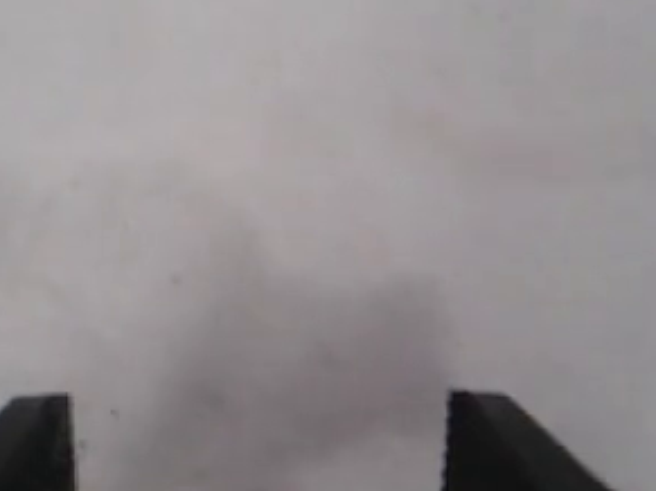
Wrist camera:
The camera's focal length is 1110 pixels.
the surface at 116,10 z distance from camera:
0.188 metres.
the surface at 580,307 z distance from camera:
0.192 metres.
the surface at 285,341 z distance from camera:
0.183 metres.
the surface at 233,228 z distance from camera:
0.185 metres.
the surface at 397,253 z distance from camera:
0.189 metres.
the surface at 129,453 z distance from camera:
0.177 metres.
